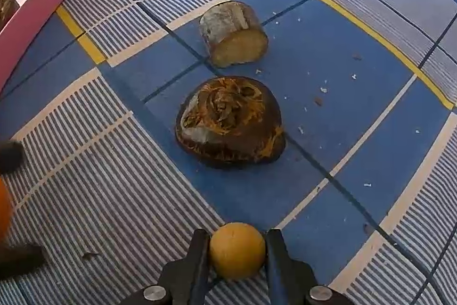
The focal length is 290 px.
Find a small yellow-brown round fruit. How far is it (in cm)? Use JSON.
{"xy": [238, 247], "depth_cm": 10.4}
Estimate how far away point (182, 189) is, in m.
0.13
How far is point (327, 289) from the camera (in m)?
0.08
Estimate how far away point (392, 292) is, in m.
0.12
